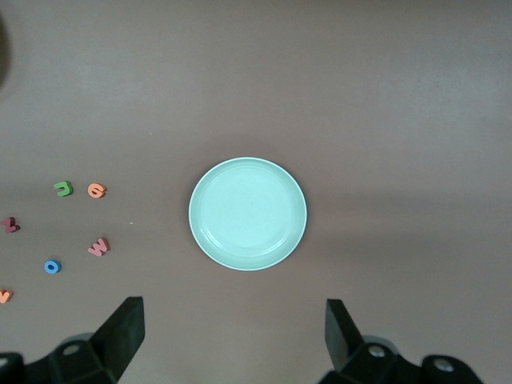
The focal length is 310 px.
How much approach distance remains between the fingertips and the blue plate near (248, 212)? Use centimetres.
37.7 centimetres

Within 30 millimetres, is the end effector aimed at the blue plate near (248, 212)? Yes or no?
yes

